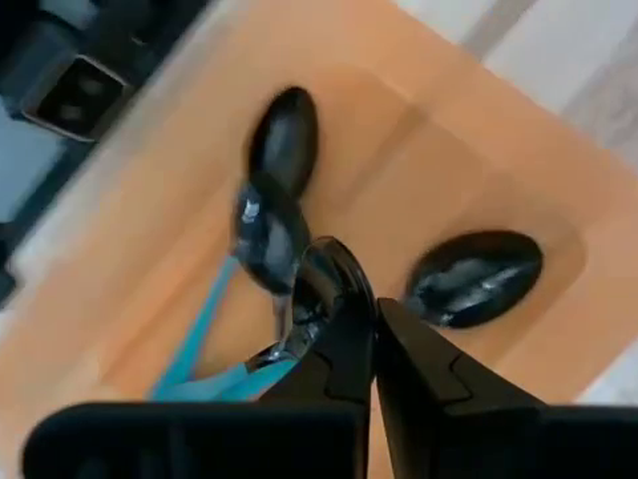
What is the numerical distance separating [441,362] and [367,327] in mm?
18

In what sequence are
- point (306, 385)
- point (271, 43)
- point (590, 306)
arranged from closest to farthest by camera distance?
1. point (306, 385)
2. point (590, 306)
3. point (271, 43)

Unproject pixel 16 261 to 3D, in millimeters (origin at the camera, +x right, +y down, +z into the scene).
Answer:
(-191, 14, 279)

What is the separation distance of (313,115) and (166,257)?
0.117 m

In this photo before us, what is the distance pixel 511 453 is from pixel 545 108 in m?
0.202

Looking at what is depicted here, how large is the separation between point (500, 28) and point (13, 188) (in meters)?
0.301

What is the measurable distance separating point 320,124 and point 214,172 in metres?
0.065

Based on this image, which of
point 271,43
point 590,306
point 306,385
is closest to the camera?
point 306,385

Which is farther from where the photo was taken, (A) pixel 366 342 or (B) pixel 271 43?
(B) pixel 271 43

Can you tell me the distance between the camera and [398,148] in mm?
217

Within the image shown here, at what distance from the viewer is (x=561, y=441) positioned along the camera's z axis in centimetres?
3.4

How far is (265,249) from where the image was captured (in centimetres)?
20.2

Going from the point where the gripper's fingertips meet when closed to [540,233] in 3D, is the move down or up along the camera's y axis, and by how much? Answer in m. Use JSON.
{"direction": "up", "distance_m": 0.022}

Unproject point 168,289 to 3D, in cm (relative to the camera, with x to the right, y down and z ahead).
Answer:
(-8.6, 2.8, 24.9)

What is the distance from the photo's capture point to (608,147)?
7.60 inches

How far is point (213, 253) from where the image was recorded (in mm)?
242

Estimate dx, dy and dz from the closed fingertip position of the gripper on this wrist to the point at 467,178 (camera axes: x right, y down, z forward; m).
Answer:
(0.058, -0.049, 0.099)

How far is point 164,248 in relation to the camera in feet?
0.820

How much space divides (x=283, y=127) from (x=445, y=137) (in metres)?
0.080

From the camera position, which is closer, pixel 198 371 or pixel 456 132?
pixel 456 132

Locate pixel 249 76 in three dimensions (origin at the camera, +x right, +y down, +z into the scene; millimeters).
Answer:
(-38, -90, 240)

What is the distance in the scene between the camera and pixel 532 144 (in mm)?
201

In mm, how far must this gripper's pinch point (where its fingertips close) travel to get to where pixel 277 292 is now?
108

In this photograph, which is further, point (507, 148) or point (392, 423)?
point (507, 148)

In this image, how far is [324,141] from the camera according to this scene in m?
0.228

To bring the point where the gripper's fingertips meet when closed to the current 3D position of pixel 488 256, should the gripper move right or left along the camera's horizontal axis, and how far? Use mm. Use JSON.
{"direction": "right", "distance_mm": 58}

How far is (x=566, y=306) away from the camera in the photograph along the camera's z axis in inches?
7.64
